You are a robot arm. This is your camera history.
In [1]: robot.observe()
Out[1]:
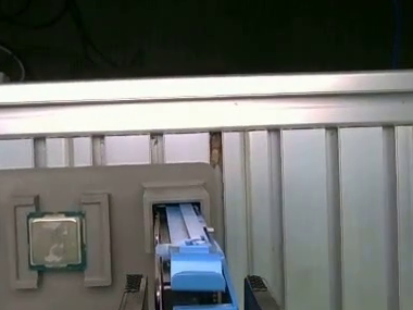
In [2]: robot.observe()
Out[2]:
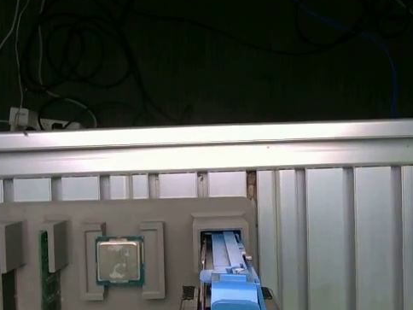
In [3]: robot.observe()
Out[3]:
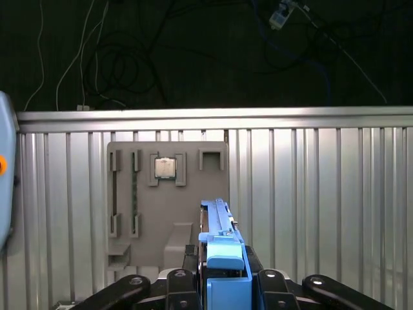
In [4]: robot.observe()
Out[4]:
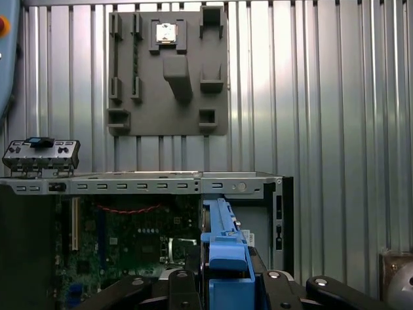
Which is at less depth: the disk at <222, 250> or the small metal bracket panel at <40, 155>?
Between the disk at <222, 250> and the small metal bracket panel at <40, 155>, the one that comes first in depth is the disk.

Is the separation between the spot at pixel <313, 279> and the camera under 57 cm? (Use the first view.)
yep

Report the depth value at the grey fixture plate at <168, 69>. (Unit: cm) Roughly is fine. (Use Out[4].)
The grey fixture plate at <168, 69> lies at roughly 31 cm from the camera.

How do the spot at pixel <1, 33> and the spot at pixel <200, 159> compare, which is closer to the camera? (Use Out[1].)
Looking at the spot at pixel <1, 33> and the spot at pixel <200, 159>, what sits nearer the lens is the spot at pixel <200, 159>.

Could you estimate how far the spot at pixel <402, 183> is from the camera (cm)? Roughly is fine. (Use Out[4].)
The distance from the camera to the spot at pixel <402, 183> comes out to 46 cm.

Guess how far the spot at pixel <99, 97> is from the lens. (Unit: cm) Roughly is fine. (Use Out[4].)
Looking through the camera, the spot at pixel <99, 97> is about 46 cm away.

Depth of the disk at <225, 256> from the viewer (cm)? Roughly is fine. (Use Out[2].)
From the lens, the disk at <225, 256> is about 18 cm away.

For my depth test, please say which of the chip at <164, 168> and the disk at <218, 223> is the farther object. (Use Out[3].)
When the chip at <164, 168> and the disk at <218, 223> are compared by camera distance, the farther is the chip.

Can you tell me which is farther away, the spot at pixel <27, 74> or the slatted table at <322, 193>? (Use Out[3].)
Checking the spot at pixel <27, 74> against the slatted table at <322, 193>, the farther from the camera turns out to be the spot at pixel <27, 74>.

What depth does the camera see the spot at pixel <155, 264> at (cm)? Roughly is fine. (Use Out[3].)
From the lens, the spot at pixel <155, 264> is about 45 cm away.

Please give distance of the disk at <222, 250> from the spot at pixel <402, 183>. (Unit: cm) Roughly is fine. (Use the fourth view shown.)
As the crow flies, the disk at <222, 250> to the spot at pixel <402, 183> is 48 cm.

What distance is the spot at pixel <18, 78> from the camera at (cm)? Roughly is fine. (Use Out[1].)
The spot at pixel <18, 78> appears at a camera distance of 108 cm.

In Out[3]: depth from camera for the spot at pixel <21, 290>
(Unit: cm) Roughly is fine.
The camera depth at the spot at pixel <21, 290> is 45 cm.

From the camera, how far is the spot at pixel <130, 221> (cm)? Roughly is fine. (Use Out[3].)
The spot at pixel <130, 221> sits 43 cm from the camera.

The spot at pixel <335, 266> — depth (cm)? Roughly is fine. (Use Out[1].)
The spot at pixel <335, 266> is at a depth of 31 cm.

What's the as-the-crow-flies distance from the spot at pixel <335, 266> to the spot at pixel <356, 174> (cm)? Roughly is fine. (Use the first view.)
Measured point to point, the spot at pixel <335, 266> and the spot at pixel <356, 174> are 7 cm apart.

